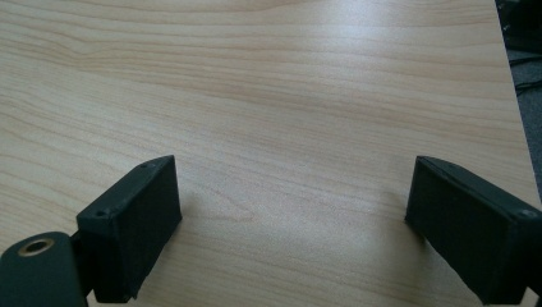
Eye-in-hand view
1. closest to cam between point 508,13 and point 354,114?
point 354,114
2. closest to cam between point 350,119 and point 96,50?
point 350,119
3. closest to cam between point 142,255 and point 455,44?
point 142,255
